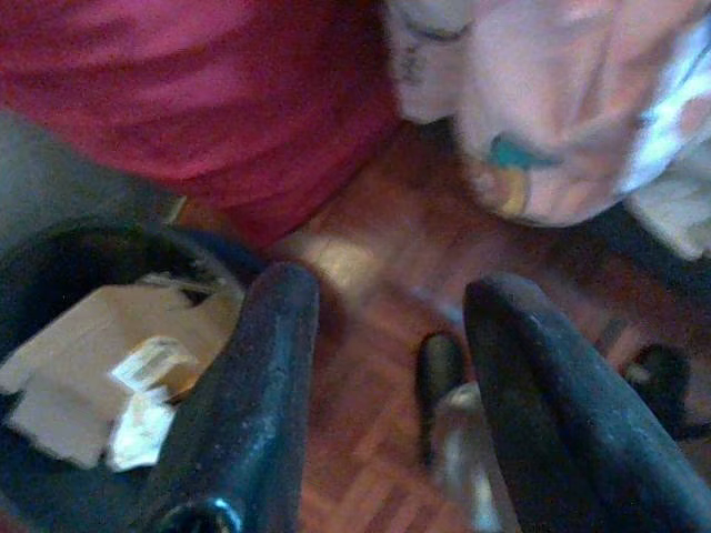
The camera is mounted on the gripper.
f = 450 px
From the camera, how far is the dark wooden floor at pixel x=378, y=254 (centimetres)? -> 63.6 centimetres from the camera.
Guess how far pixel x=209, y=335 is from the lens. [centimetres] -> I'd estimate 45.6 centimetres.
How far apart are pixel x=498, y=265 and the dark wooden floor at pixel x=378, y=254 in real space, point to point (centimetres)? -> Roughly 16.7 centimetres.
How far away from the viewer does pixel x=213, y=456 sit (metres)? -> Around 0.055 metres.
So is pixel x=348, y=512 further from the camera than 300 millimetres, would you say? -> yes
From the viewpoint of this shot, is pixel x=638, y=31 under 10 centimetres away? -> no
